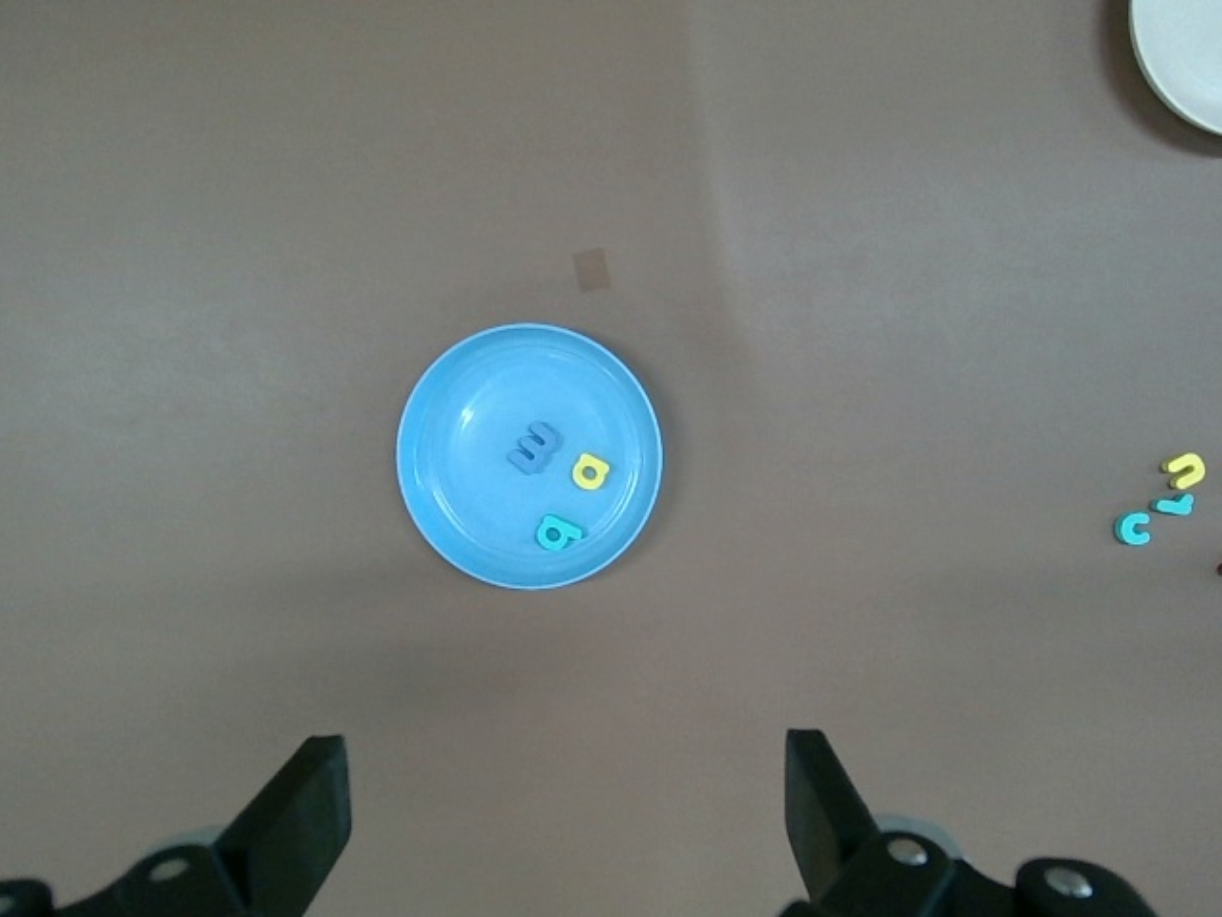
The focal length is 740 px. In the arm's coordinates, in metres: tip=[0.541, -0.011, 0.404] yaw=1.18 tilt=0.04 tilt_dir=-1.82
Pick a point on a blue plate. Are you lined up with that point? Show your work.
Blue plate: pixel (527, 430)
Going straight down, the gripper lands at: (625, 499)
Error right in the image ≈ -0.073 m
Error up in the image ≈ 0.053 m
Image right, in the arm's axes = (cos(yaw), sin(yaw)) = (cos(1.18), sin(1.18)) = (0.381, 0.925)
Image up, in the arm's axes = (-sin(yaw), cos(yaw)) = (-0.925, 0.381)
Move = error right × image right + error up × image up = -0.073 × (0.381, 0.925) + 0.053 × (-0.925, 0.381) = (-0.077, -0.047) m
Goal = tip + move = (0.541, -0.011) + (-0.077, -0.047) = (0.464, -0.058) m
Distance to move = √((-0.077)² + (-0.047)²) = 0.090 m
Lined up (within 0.02 m)? 0.090 ≥ 0.02, so no
